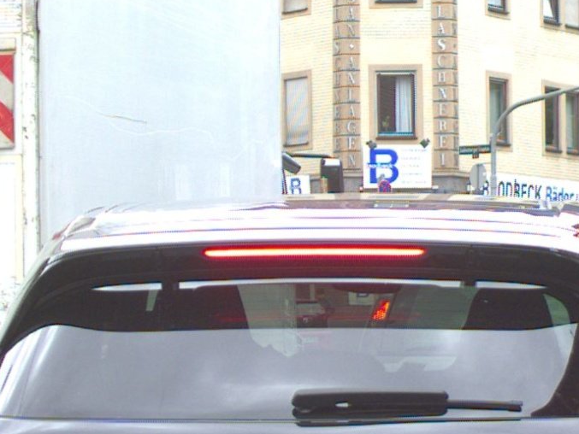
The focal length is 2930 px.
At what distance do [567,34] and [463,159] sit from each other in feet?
19.0

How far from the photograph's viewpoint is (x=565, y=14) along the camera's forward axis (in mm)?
72934

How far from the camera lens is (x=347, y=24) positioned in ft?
229

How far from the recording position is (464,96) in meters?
69.1

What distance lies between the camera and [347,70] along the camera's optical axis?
6975cm

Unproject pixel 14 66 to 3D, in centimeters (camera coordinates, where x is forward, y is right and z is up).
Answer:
(1278, -119, 65)

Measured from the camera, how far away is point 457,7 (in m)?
69.2

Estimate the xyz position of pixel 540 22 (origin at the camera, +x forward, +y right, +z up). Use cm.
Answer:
(7185, 614, 474)

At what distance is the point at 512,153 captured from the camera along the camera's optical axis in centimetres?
7045

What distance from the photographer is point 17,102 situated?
1273cm

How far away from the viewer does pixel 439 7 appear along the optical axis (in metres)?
69.2

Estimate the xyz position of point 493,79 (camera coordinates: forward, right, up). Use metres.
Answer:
(69.80, 4.88, 3.24)

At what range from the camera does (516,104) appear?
7131 cm
